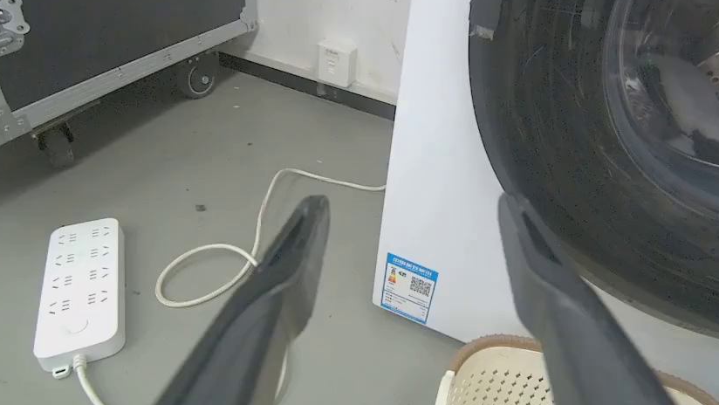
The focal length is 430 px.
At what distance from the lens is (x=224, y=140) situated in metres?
0.988

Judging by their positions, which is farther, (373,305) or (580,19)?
(373,305)

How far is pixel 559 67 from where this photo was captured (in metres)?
0.300

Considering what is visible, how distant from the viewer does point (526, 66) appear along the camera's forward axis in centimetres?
30.5

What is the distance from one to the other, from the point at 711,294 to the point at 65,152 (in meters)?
1.017

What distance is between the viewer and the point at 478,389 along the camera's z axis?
475mm

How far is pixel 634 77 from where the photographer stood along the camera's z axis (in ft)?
1.028

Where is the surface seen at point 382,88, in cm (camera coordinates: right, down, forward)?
(5.9, -28.8, 107.1)

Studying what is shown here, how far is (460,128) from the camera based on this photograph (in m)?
0.391

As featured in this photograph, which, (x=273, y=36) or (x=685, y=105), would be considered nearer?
(x=685, y=105)

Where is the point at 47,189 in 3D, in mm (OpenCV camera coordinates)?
(-562, -24, 837)

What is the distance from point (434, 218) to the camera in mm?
469

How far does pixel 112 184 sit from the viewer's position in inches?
33.70

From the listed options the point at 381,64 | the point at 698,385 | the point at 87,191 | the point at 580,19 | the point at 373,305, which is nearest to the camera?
the point at 580,19

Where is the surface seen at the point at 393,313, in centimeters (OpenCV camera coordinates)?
(5.2, 16.5, 63.6)

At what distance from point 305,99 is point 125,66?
0.440 m

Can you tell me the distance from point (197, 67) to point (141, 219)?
46.7cm

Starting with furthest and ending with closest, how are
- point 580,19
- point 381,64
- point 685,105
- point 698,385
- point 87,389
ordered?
1. point 381,64
2. point 87,389
3. point 698,385
4. point 685,105
5. point 580,19

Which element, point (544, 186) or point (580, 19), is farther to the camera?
point (544, 186)

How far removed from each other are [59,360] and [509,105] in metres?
0.594

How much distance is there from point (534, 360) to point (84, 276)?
0.606 metres

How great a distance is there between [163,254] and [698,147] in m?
0.730

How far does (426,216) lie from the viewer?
473 millimetres
